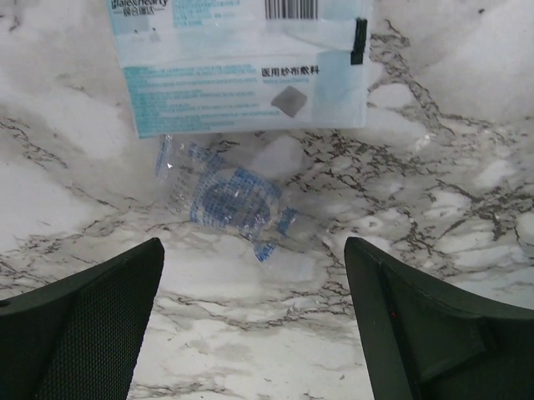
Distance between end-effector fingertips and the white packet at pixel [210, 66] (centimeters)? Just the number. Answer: 7.8
